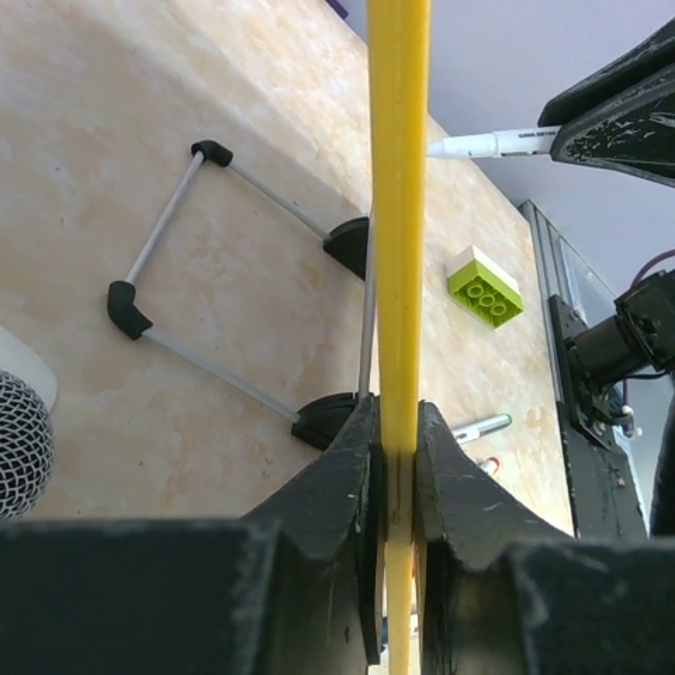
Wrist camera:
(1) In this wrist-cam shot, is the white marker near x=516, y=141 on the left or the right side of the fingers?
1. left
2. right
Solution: 2.
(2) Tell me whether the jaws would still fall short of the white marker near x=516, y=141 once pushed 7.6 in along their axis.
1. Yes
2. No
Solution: 2.
